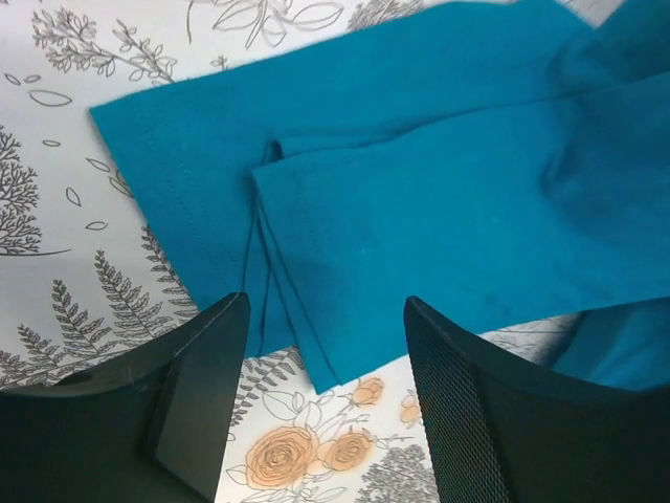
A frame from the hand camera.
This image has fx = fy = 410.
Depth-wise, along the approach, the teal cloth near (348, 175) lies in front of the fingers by 0.055m.
